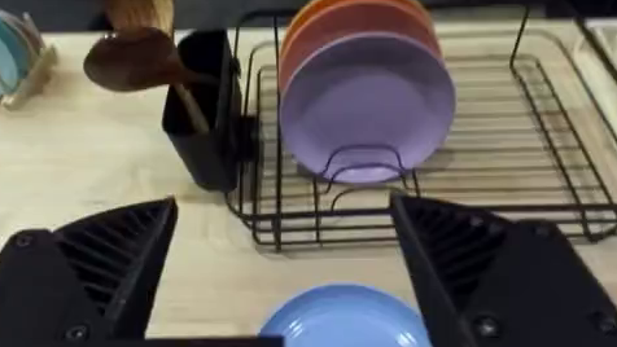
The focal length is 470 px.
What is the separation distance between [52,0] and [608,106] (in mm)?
1610

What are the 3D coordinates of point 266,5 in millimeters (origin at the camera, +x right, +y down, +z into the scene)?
(-205, -812, 2258)

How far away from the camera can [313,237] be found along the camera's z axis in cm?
50.2

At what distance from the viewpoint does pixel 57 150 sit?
0.57 metres

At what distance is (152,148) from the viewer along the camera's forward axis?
57.4 centimetres

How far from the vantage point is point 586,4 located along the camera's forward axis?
2235 millimetres

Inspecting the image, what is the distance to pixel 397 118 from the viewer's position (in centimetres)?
50.7

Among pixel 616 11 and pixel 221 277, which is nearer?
pixel 221 277

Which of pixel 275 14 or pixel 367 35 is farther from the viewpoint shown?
pixel 275 14

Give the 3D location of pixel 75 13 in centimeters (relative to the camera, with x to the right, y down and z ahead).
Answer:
(-75.1, -51.8, 146.9)

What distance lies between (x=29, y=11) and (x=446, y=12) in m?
1.59

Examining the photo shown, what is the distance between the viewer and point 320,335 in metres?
0.44

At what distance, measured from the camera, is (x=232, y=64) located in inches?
20.11

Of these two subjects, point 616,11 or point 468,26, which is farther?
point 616,11

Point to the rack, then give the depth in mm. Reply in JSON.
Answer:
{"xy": [582, 146], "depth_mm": 557}

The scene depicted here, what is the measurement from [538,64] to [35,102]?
26.76 inches

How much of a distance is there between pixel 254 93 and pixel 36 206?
0.30m

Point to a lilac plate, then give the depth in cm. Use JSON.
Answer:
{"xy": [367, 102], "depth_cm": 49.6}

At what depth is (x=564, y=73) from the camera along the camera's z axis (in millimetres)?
644
